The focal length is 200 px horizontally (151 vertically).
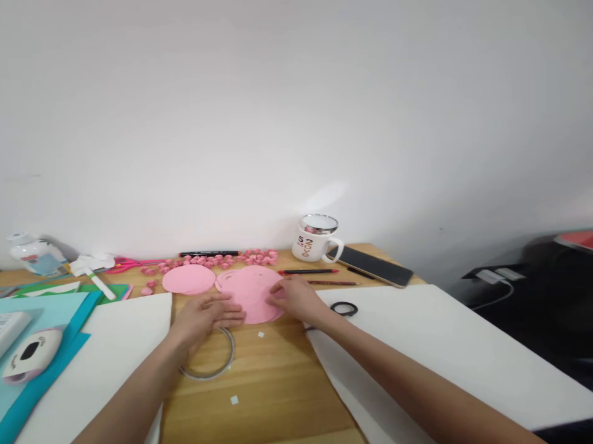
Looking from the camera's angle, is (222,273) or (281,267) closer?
(222,273)

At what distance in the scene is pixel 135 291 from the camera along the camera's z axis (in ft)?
1.016

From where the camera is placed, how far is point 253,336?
304 mm

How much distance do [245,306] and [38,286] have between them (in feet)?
1.378

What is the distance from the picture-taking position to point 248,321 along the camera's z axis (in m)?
0.320

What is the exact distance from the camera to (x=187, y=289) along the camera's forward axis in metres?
0.341

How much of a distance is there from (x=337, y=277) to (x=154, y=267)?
0.404 metres

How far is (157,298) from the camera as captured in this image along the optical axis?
30.0 centimetres

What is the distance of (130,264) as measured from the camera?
0.359 m

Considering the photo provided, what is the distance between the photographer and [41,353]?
16.4 centimetres

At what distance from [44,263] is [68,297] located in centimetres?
10.5

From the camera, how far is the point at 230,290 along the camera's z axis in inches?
14.45

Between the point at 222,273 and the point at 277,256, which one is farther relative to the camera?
the point at 277,256

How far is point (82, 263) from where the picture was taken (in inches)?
11.98

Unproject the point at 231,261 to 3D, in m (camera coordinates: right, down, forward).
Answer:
(-0.150, 0.125, 0.439)

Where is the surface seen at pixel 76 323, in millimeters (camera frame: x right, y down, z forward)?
(-339, 217, 218)

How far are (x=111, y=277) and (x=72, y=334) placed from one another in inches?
5.86

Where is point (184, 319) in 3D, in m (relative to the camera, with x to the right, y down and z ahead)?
(-0.143, 0.173, 0.225)

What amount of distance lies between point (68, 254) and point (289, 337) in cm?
50.0

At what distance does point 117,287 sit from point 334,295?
1.407 ft
